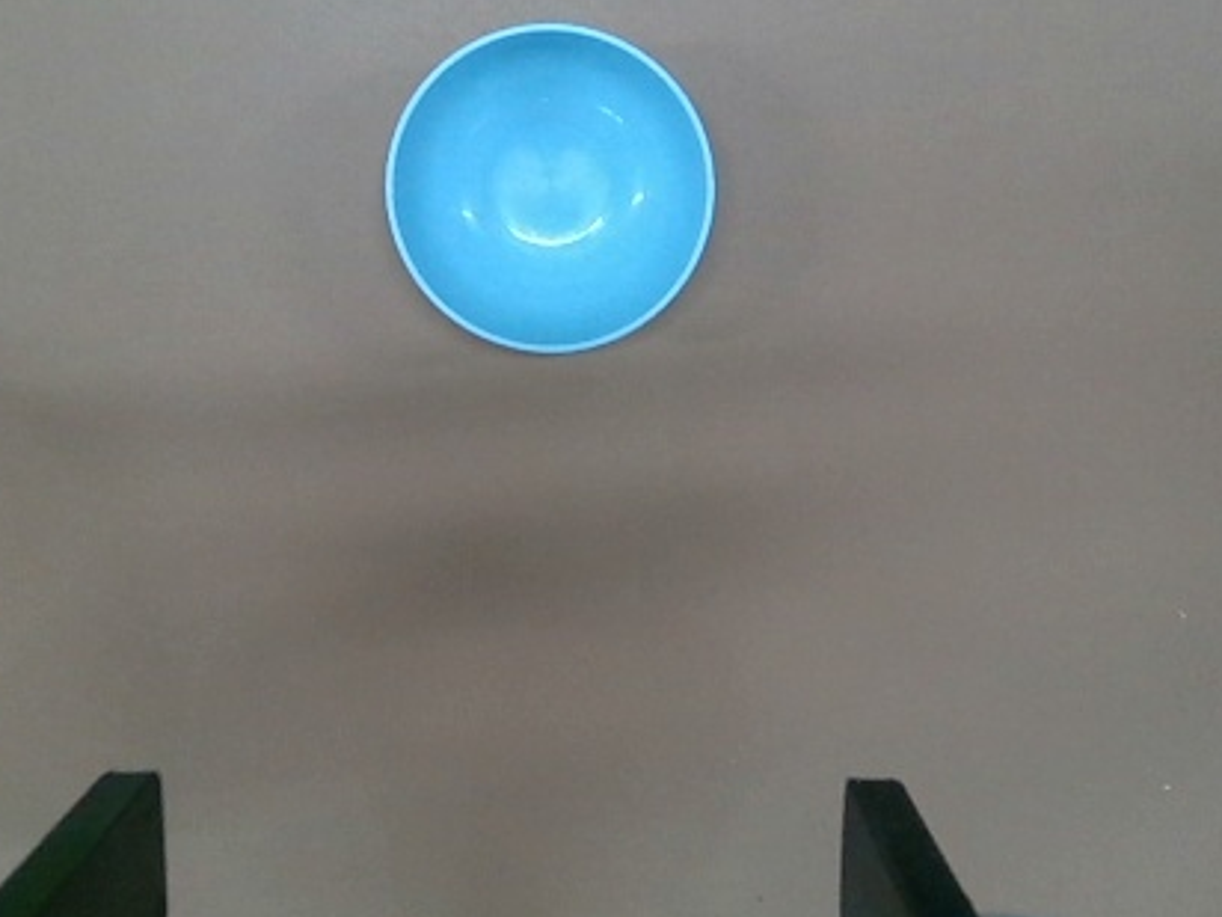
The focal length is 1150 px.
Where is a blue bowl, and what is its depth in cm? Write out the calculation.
Position in the image: (550, 155)
Edge pixels: (435, 71), (665, 302)
Span in the image = √((665 − 435)² + (302 − 71)²) = 326 px
Actual span ≈ 13.4 cm
Depth = focal length × actual span / span in the image = 1150 × 13.4 / 326 = 47.3 cm
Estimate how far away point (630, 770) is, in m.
0.59
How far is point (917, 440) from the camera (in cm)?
55.8
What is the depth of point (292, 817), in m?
0.59
